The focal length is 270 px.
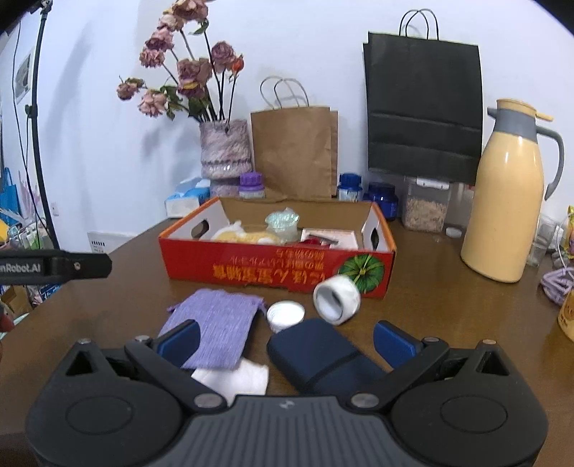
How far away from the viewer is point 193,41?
0.558m

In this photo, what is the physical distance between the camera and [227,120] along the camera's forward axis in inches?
21.86

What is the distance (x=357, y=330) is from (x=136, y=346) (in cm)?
25.6

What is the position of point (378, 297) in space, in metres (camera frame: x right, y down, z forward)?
(0.121, 0.052, 0.341)

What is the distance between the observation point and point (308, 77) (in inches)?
22.05

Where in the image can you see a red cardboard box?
[273,273]

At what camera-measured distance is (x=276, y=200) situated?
1.752 feet

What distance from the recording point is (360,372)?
203mm

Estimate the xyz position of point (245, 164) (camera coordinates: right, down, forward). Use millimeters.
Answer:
(-105, -236, 634)

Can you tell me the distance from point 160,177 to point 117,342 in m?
0.712

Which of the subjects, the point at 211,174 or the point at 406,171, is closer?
the point at 406,171

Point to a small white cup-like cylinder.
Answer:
(336, 300)

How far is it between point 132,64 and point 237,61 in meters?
0.603

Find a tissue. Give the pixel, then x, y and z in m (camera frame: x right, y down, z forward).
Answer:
(233, 377), at (-0.045, 0.098, 0.201)

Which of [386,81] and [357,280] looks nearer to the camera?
[357,280]

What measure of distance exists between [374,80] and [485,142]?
1.095 feet

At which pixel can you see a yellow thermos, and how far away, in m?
(502,201), 0.316 m

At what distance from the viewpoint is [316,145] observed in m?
0.572

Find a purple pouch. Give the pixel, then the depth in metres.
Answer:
[215,323], 0.256 metres

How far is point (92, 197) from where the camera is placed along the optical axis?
3.134 feet

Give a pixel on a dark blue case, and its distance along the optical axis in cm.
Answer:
(323,363), 21.5 cm

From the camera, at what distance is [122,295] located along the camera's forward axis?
349 mm

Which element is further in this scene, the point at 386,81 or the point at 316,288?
the point at 386,81
